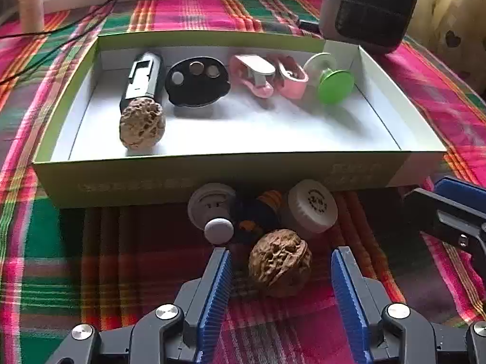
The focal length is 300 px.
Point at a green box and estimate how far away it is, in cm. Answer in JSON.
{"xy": [370, 141], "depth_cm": 21.8}
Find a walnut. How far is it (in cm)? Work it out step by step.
Pixel: (280, 259)
Edge pixels: (258, 288), (302, 240)
Apparent span = √((302 − 258)² + (288 − 240)²) = 65 px
Real span ≈ 2.8 cm
Distance from the camera = focal length × real span / apparent span = 300 × 2.8 / 65 = 12.9 cm
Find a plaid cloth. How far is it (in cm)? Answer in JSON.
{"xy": [287, 363], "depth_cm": 10.9}
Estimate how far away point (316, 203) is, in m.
0.14
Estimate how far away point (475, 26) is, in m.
0.60
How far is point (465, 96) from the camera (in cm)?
35.6
